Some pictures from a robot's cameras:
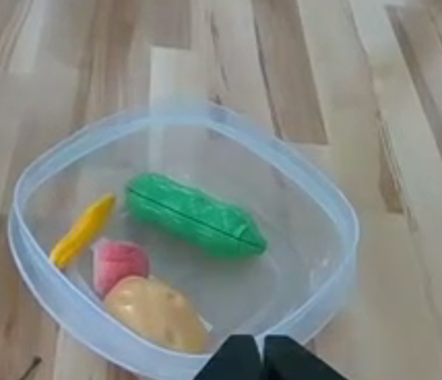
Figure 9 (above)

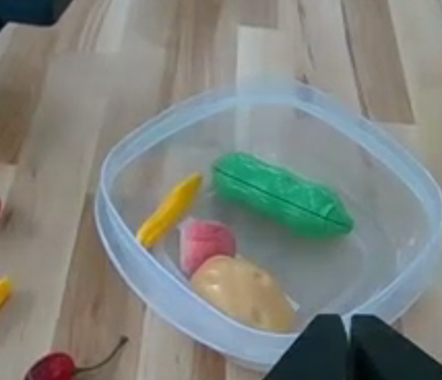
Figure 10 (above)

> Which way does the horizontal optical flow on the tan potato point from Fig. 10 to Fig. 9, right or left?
Left
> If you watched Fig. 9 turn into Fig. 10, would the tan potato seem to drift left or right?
Right
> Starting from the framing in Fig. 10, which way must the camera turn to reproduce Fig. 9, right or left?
Right
